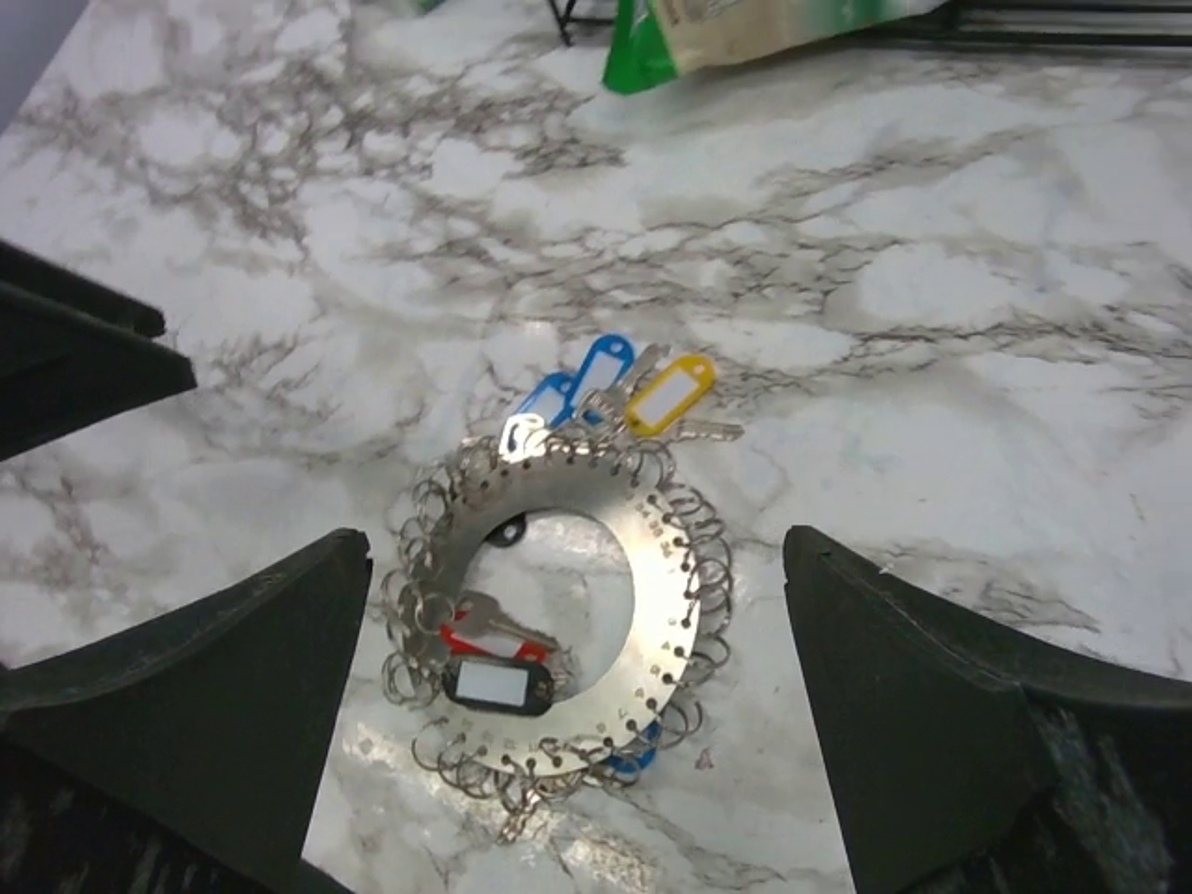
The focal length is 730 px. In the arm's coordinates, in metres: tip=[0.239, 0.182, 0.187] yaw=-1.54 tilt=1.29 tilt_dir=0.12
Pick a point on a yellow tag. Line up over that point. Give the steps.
Yellow tag: at (690, 377)
Going straight down, the gripper lands at: (710, 654)
Offset right in the picture: about 0.001 m
Offset up in the picture: about 0.125 m
Picture right, in the arm's axes = (cos(yaw), sin(yaw)) = (cos(-1.54), sin(-1.54)) = (0.031, -1.000)
Picture up, in the arm's axes = (-sin(yaw), cos(yaw)) = (1.000, 0.031)
Move = offset right * picture right + offset up * picture up = 0.001 * (0.031, -1.000) + 0.125 * (1.000, 0.031) = (0.125, 0.003) m
Goal = tip + move = (0.239, 0.182) + (0.125, 0.003) = (0.364, 0.185) m
Distance to move = sqrt(0.125^2 + 0.003^2) = 0.125 m
Already lined up (within 0.02 m)? 0.125 >= 0.02, so no
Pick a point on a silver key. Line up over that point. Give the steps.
Silver key: at (487, 615)
Going straight down, the gripper lands at: (710, 654)
Offset right in the picture: about -0.098 m
Offset up in the picture: about 0.021 m
Picture right, in the arm's axes = (cos(yaw), sin(yaw)) = (cos(-1.54), sin(-1.54)) = (0.031, -1.000)
Picture up, in the arm's axes = (-sin(yaw), cos(yaw)) = (1.000, 0.031)
Move = offset right * picture right + offset up * picture up = -0.098 * (0.031, -1.000) + 0.021 * (1.000, 0.031) = (0.018, 0.099) m
Goal = tip + move = (0.239, 0.182) + (0.018, 0.099) = (0.257, 0.281) m
Distance to move = sqrt(0.018^2 + 0.099^2) = 0.101 m
Already lined up (within 0.02 m)? 0.101 >= 0.02, so no
